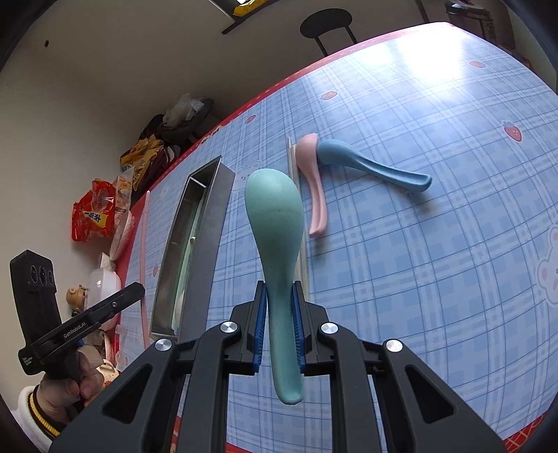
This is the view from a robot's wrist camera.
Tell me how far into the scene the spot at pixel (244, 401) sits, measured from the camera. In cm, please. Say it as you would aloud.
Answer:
Seventeen centimetres
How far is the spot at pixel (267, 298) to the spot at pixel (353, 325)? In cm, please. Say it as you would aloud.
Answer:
Eight centimetres
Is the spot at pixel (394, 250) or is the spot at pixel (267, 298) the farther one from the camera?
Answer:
The spot at pixel (394, 250)
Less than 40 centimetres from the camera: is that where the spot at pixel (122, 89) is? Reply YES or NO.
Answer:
NO
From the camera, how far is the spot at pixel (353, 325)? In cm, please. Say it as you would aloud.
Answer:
Fifteen centimetres
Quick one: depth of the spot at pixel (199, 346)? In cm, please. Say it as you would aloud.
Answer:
Seven centimetres
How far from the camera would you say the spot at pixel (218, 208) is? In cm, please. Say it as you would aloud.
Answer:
Thirty centimetres
